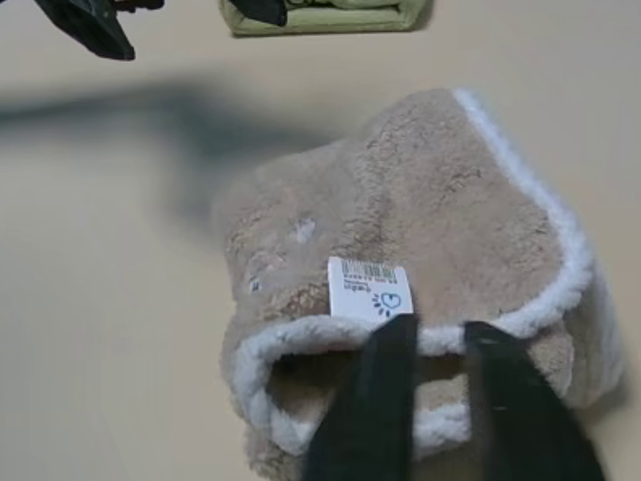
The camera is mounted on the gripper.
Estimate the extra distance from the camera to the surface at (47,204) compared with the surface at (606,412). Use a full sentence.
The distance from the camera to the surface at (47,204) exceeds that to the surface at (606,412) by 13.7 cm.
Determine whether the surface at (71,209) is positioned at a distance of less than 10 cm from the camera.
No.
Find the distance between the surface at (304,73) and the camera. Use a full sentence.
The surface at (304,73) appears at a camera distance of 45.4 cm.
